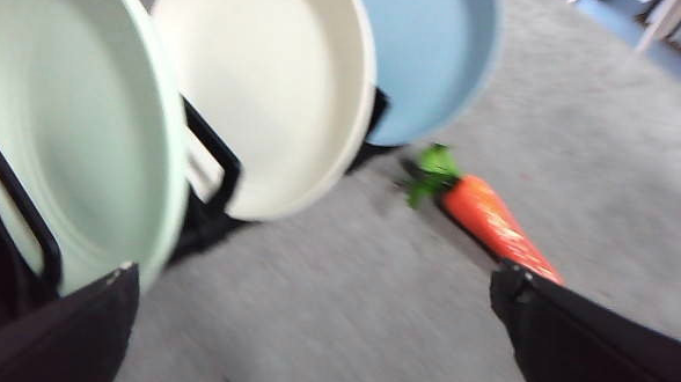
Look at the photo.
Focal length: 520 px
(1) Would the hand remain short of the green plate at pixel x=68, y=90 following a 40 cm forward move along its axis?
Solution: No.
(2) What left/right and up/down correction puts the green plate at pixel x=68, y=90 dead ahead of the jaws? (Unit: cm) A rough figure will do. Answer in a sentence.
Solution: The gripper is lined up with the green plate at pixel x=68, y=90 once it moves 15 cm left and 1 cm up.
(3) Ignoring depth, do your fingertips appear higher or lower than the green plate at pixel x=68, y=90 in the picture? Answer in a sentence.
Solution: The fingertips are lower in the picture.
